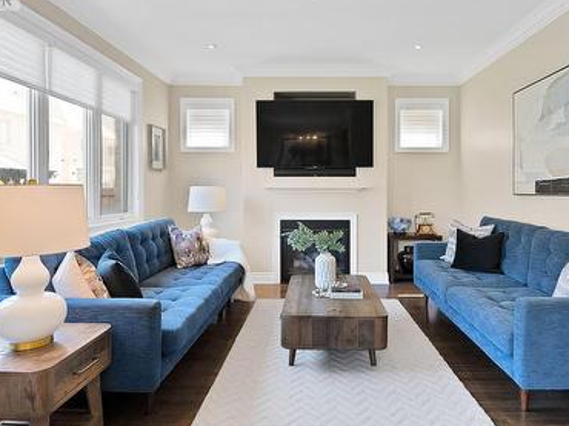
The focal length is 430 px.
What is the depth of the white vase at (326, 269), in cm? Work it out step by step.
Edge pixels: (325, 250), (326, 292)
Real span ≈ 32.7 cm
Span in pixels = sqrt((326 - 325)^2 + (292 - 250)^2) = 42 px
Depth = focal length * real span / span in pixels = 430 * 32.7 / 42 = 334.8 cm
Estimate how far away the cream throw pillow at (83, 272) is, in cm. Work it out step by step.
Edge pixels: (51, 282), (103, 282)
Real span ≈ 28.9 cm
Span in pixels = 103 - 51 = 52 px
Depth = focal length * real span / span in pixels = 430 * 28.9 / 52 = 239.0 cm
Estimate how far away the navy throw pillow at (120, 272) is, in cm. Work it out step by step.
Edge pixels: (106, 250), (129, 298)
Real span ≈ 31.8 cm
Span in pixels = sqrt((129 - 106)^2 + (298 - 250)^2) = 53 px
Depth = focal length * real span / span in pixels = 430 * 31.8 / 53 = 258.0 cm
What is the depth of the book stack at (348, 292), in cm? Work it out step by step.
Edge pixels: (329, 292), (363, 292)
Real span ≈ 25.8 cm
Span in pixels = 363 - 329 = 34 px
Depth = focal length * real span / span in pixels = 430 * 25.8 / 34 = 326.3 cm
